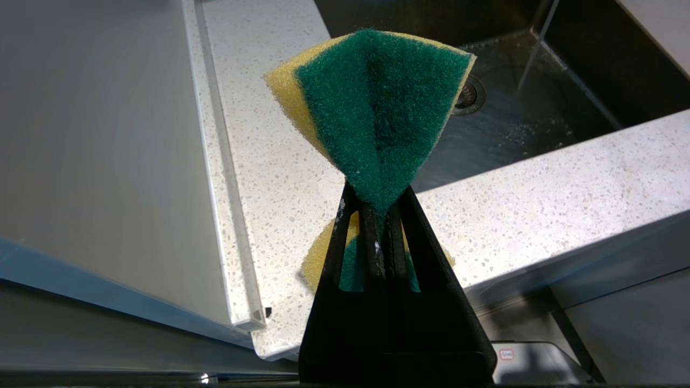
**which is deeper the spot at pixel (225, 101) or the spot at pixel (606, 121)**
The spot at pixel (606, 121)

**Okay, the spot at pixel (518, 153) versus the spot at pixel (82, 313): which one's closer to the camera?**
The spot at pixel (82, 313)

**Taking 50 cm as the threshold, is the spot at pixel (263, 127) beyond it from the camera? Answer yes or no.**
No

**Camera-wise, the spot at pixel (524, 176) or the spot at pixel (577, 63), which is closer?**
The spot at pixel (524, 176)

**Determine the distance from the spot at pixel (524, 176) to the spot at pixel (606, 121). A rough figure will do.**
43 cm

**how far apart the spot at pixel (225, 101) and the spot at pixel (263, 127)
A rough figure will do.**
7 cm

